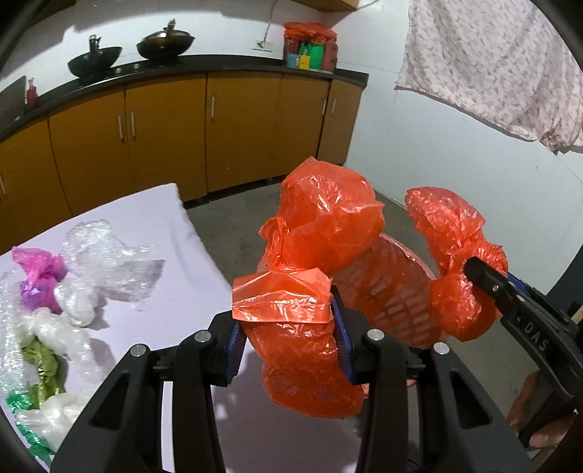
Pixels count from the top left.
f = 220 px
Depth to point (230, 140), please. Measure in m. 1.065
Depth check: which is nearer the camera, point (296, 318) or point (424, 133)? point (296, 318)
Checking: how far is point (340, 151) from my camera right now in m? 1.649
Would point (349, 229) be farther from the viewpoint than point (200, 234)? (yes/no) no
